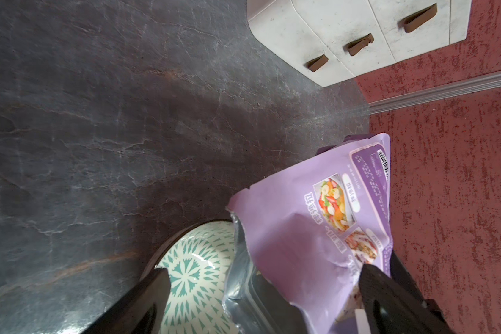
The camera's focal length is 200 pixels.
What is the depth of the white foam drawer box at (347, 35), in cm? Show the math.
True span ≈ 33.7 cm
Endpoints: (254, 35), (465, 35)
Span in pixels = 465 − 254 = 211 px
Distance = focal length × true span ÷ span in pixels = 200 × 33.7 ÷ 211 = 31.9 cm
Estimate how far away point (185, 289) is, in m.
0.200
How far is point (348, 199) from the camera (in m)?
0.166
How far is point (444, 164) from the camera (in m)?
0.653
